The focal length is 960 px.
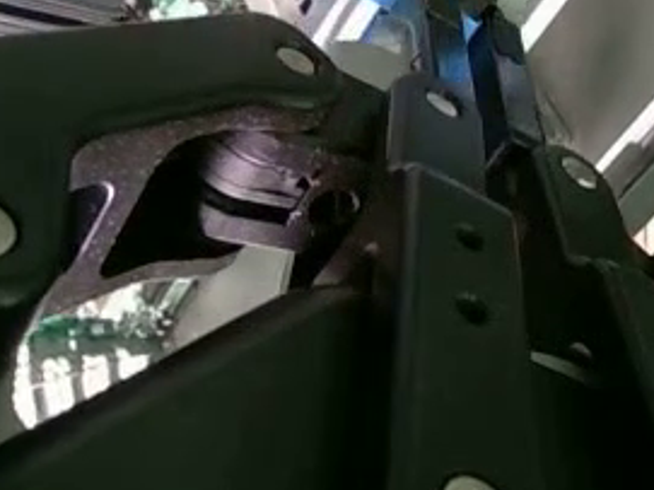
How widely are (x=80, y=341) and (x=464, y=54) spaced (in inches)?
15.30

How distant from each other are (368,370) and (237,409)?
0.043 ft

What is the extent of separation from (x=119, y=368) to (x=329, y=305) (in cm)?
42.5

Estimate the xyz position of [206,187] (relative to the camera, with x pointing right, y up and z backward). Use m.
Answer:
(-0.014, 0.007, -0.114)

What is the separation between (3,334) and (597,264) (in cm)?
6.1

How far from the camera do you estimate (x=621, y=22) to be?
271 mm

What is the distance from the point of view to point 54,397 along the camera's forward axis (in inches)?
18.82

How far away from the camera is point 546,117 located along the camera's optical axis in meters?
0.294

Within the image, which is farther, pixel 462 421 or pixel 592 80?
pixel 592 80

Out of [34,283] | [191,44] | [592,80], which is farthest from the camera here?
[592,80]

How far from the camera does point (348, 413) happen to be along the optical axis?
0.081m

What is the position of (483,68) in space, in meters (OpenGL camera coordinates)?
(0.024, 0.027, -0.144)

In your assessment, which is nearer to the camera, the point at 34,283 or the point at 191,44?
the point at 34,283

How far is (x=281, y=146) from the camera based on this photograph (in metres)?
0.111

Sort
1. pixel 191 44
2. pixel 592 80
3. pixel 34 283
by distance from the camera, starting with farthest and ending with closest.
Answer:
pixel 592 80 > pixel 191 44 > pixel 34 283

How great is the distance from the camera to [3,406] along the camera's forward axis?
0.076 meters

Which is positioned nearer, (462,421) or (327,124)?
(462,421)

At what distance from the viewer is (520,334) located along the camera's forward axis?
0.282 feet

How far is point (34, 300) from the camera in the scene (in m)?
0.074

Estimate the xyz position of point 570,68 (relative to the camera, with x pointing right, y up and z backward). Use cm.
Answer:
(7.5, 5.4, -28.7)

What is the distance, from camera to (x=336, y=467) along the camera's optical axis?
3.02 inches
